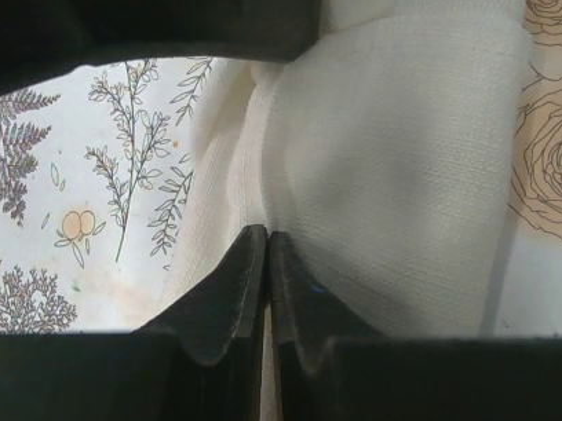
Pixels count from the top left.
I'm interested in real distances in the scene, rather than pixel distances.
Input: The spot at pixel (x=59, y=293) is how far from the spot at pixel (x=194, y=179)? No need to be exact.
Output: Approx. 3 inches
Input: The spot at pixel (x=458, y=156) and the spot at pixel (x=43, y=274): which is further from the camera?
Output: The spot at pixel (x=43, y=274)
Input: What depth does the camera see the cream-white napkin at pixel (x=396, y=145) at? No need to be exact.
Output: Approx. 5 inches
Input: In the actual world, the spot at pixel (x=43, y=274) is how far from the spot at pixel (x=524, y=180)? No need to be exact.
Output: Approx. 7 inches
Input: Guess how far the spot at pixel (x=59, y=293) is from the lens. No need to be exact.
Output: Approx. 8 inches
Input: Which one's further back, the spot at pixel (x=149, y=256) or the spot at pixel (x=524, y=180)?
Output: The spot at pixel (x=149, y=256)
